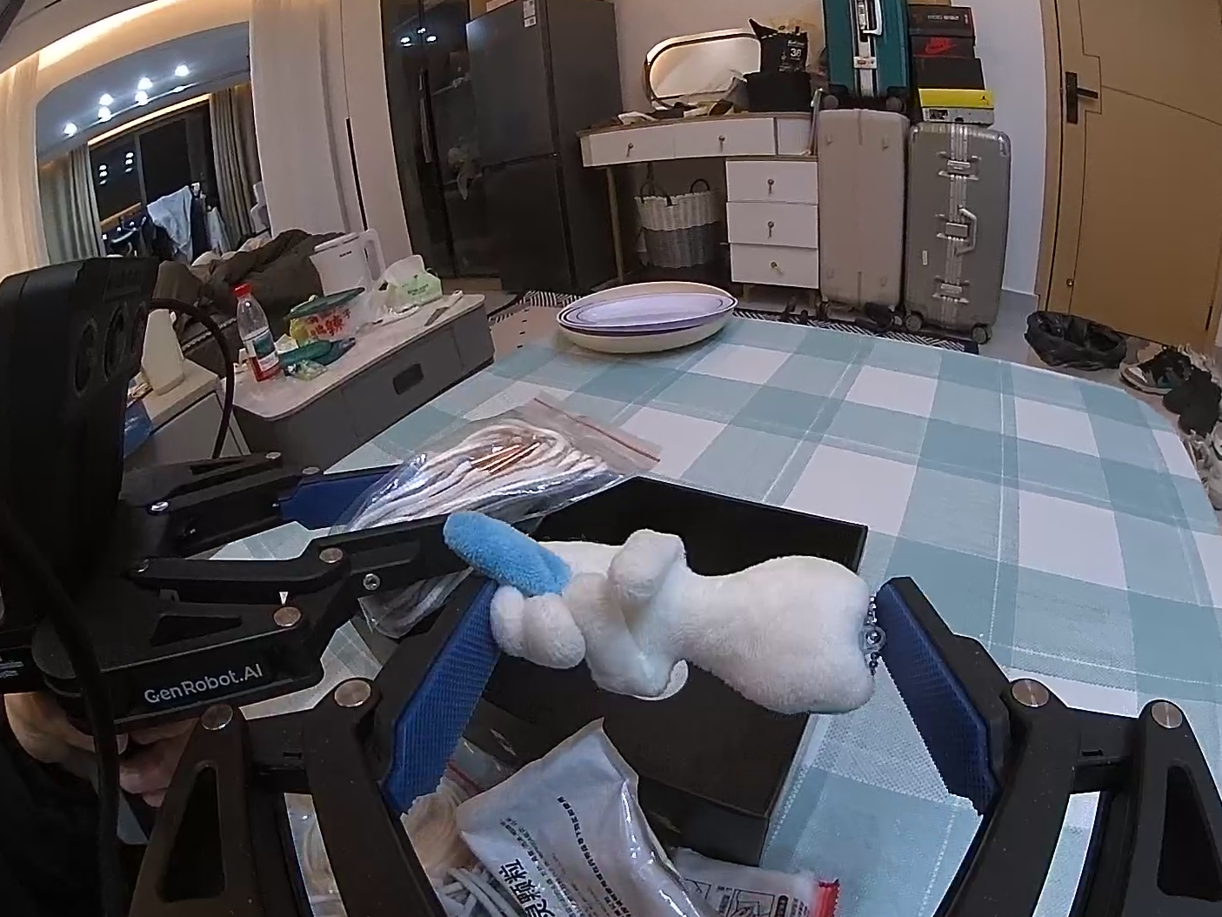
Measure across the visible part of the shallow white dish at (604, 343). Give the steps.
Physical span ≈ 15.4 cm
Edges: (570, 342), (720, 329)
Apparent span = √((720 − 570)² + (342 − 329)²) = 151 px
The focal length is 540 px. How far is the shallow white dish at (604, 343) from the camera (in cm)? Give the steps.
Distance from the camera = focal length × physical span ÷ apparent span = 540 × 15.4 ÷ 151 = 55.1 cm
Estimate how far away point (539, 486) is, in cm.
16.6
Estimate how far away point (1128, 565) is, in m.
0.239
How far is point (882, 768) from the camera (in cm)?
17.5
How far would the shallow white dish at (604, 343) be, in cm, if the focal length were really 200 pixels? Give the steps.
Distance from the camera = focal length × physical span ÷ apparent span = 200 × 15.4 ÷ 151 = 20.4 cm
